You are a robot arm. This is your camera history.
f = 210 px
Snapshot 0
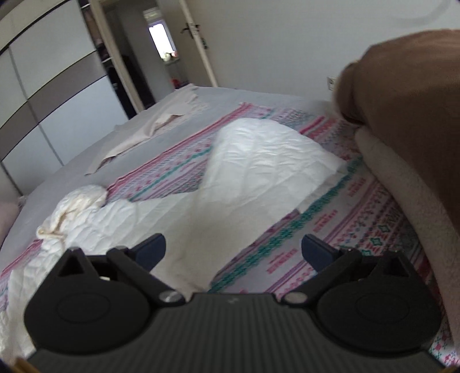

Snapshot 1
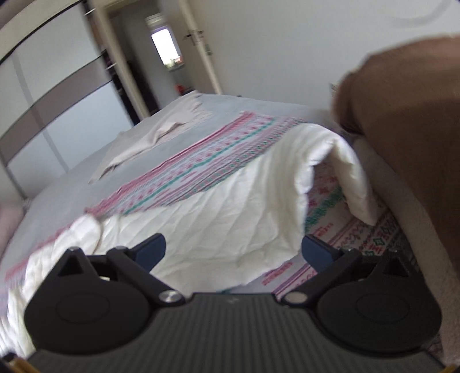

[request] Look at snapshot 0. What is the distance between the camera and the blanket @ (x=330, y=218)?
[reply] Its depth is about 23.5 centimeters.
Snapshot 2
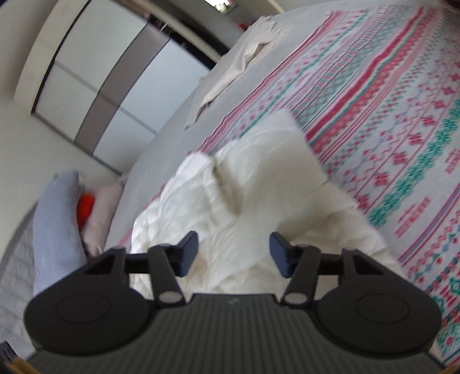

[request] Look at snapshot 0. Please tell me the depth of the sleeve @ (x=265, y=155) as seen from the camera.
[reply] It's about 27.3 centimeters away.
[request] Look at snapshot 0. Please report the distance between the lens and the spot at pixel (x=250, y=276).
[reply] About 21.5 centimeters.
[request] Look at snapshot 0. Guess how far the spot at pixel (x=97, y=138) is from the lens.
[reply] I'd estimate 180.1 centimeters.
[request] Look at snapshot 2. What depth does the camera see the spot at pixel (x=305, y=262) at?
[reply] That's 7.8 centimeters.
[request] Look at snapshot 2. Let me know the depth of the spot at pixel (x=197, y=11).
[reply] Roughly 265.7 centimeters.
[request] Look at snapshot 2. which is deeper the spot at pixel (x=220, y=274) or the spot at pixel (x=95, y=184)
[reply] The spot at pixel (x=95, y=184) is farther.
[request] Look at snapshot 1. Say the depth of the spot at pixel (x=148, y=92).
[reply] Roughly 321.0 centimeters from the viewpoint.
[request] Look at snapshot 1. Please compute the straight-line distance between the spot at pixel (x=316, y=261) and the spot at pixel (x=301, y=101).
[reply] It's about 139.6 centimeters.
